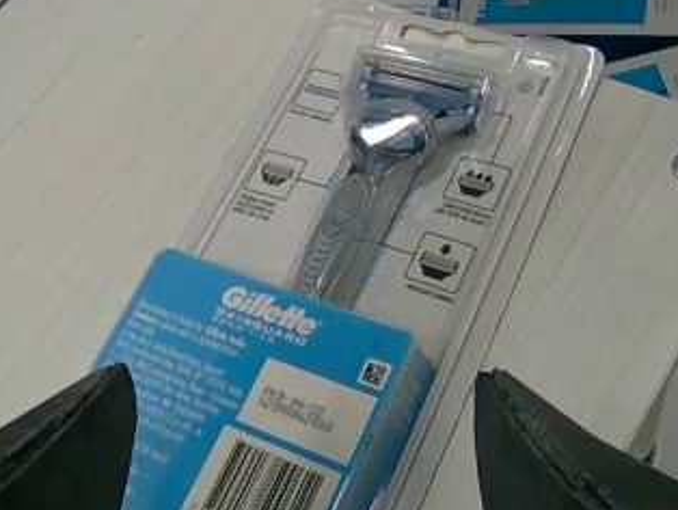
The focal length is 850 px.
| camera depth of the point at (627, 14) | 66.9 centimetres |
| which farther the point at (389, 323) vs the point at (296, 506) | the point at (389, 323) |
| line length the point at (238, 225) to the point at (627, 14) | 51.1 centimetres |
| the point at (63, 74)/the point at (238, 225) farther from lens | the point at (63, 74) |
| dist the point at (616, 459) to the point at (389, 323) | 13.9 centimetres |
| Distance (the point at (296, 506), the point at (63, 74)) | 20.0 centimetres |
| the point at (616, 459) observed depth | 10.1 centimetres |
